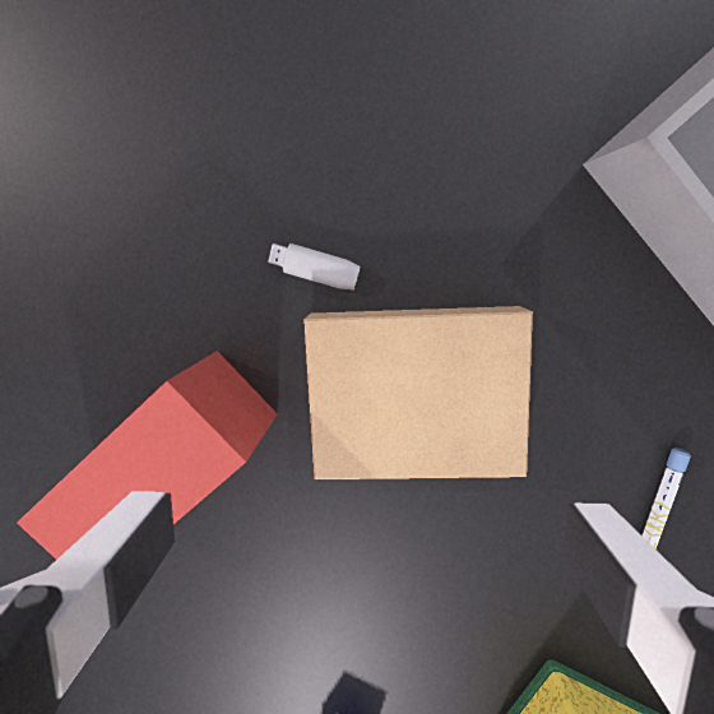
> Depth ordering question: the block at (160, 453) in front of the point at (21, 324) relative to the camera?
Yes.
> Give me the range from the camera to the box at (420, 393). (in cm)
Approximately 19.6 cm.
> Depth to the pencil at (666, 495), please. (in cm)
Approximately 21.4 cm.
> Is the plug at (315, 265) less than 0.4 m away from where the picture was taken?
Yes.
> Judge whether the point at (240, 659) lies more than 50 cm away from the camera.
No.
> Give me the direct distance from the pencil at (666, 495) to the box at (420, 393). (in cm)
Approximately 12.1 cm.
